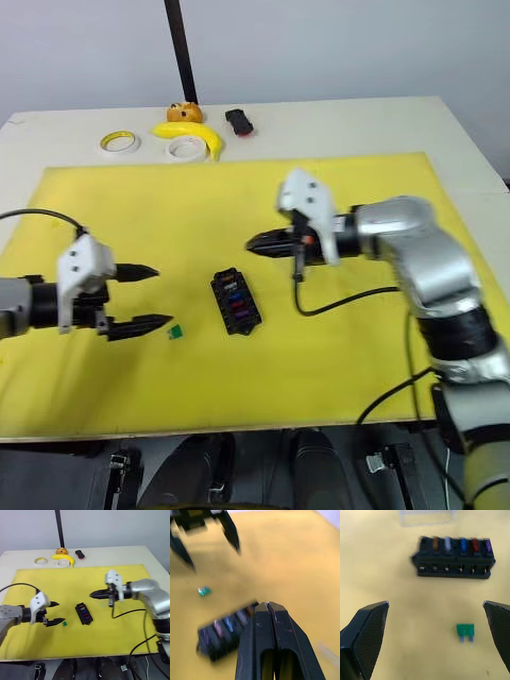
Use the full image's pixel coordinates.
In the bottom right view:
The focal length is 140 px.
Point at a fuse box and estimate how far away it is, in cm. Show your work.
Pixel: (453, 558)
Endpoints: (411, 556), (495, 559)
Span in the image = sqrt((495 - 411)^2 + (559 - 556)^2) = 84 px
True span: about 10.3 cm
Distance = focal length * true span / span in the image = 140 * 10.3 / 84 = 17.2 cm
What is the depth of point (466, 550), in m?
0.16
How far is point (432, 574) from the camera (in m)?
0.17
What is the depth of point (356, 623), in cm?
6.5
